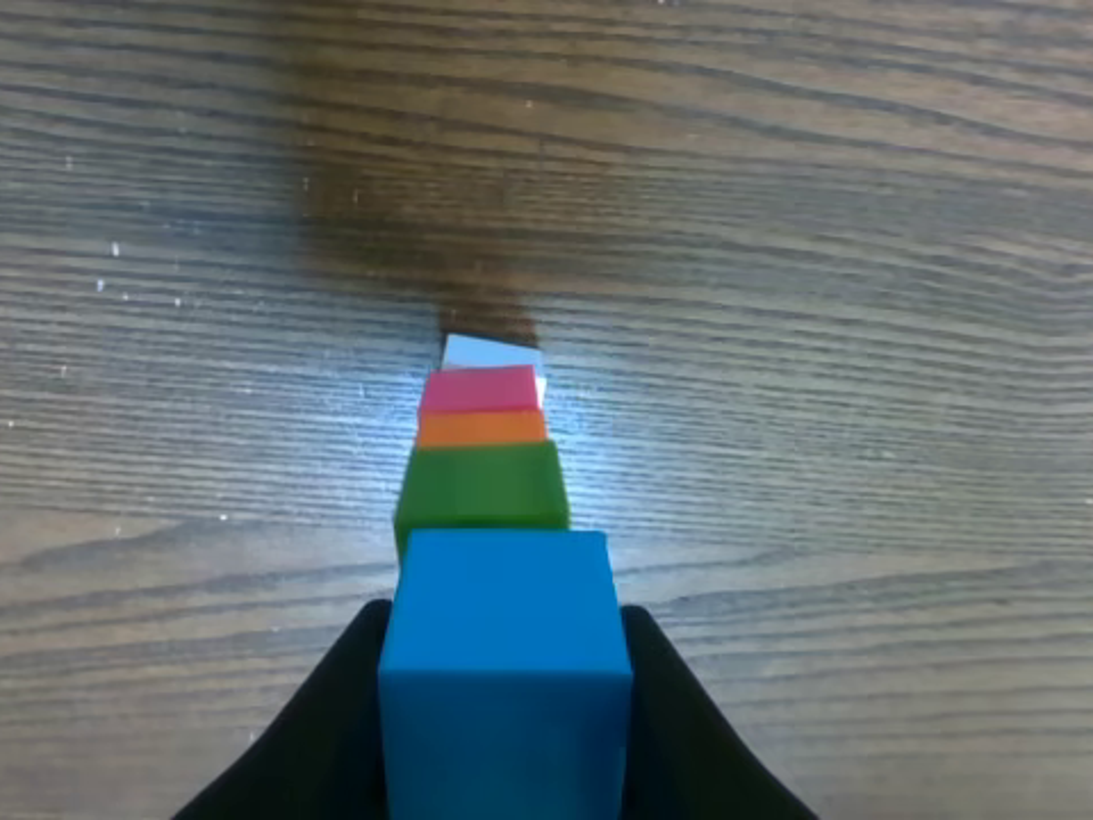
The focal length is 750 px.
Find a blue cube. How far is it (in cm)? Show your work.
Location: (506, 675)
Opposite edges: (379, 674), (631, 674)
Apparent span = 631 − 379 = 252 px
True span ≈ 2.8 cm
Distance = focal length × true span ÷ apparent span = 750 × 2.8 ÷ 252 = 8.3 cm
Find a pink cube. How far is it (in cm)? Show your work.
Location: (481, 388)
Opposite edges: (425, 393), (537, 386)
Apparent span = √((537 − 425)² + (393 − 386)²) = 112 px
True span ≈ 2.4 cm
Distance = focal length × true span ÷ apparent span = 750 × 2.4 ÷ 112 = 16.1 cm
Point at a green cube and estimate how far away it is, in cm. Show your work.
Location: (474, 488)
Opposite edges: (398, 506), (562, 475)
Apparent span = √((562 − 398)² + (506 − 475)²) = 167 px
True span ≈ 2.7 cm
Distance = focal length × true span ÷ apparent span = 750 × 2.7 ÷ 167 = 12.1 cm
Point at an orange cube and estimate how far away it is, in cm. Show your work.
Location: (515, 424)
Opposite edges: (419, 431), (544, 427)
Apparent span = √((544 − 419)² + (431 − 427)²) = 125 px
True span ≈ 2.4 cm
Distance = focal length × true span ÷ apparent span = 750 × 2.4 ÷ 125 = 14.4 cm
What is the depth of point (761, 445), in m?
0.217
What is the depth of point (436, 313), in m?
0.202
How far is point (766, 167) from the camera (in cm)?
19.1
